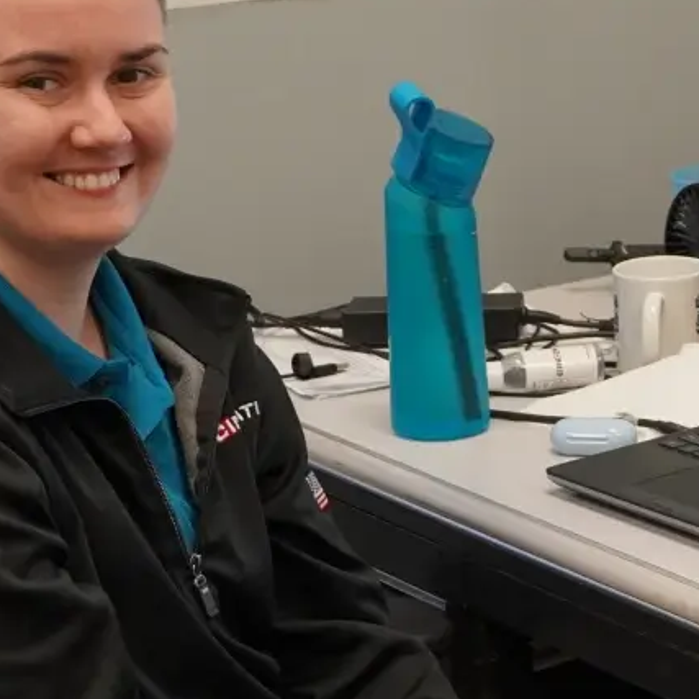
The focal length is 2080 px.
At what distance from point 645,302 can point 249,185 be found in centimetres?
50

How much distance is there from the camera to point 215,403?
1493mm

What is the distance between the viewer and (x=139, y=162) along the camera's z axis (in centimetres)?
143

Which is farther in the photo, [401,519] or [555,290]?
[555,290]

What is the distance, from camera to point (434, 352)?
5.81 ft

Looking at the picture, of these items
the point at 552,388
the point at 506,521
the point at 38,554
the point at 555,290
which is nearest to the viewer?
the point at 38,554

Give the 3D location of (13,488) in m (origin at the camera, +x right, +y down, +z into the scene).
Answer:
(-0.20, 0.08, 1.28)

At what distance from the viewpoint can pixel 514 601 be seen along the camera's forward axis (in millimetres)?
1615

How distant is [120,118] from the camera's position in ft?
4.56

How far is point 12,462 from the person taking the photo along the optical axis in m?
1.29

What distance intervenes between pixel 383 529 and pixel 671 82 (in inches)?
37.0

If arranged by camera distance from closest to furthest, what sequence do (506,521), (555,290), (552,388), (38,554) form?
(38,554)
(506,521)
(552,388)
(555,290)

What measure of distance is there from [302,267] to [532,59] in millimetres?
368

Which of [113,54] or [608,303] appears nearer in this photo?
[113,54]

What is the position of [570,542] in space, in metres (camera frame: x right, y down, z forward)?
(0.17, 0.14, 1.55)

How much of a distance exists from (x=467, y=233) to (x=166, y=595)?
1.68 feet

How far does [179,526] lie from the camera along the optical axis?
142cm

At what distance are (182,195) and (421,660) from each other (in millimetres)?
748

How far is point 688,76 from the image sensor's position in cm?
249

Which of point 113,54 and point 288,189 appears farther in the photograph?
point 288,189

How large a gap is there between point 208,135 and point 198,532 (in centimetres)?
79

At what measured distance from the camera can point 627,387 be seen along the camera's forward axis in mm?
1839

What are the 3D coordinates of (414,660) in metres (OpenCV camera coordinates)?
(0.05, 0.24, 1.57)
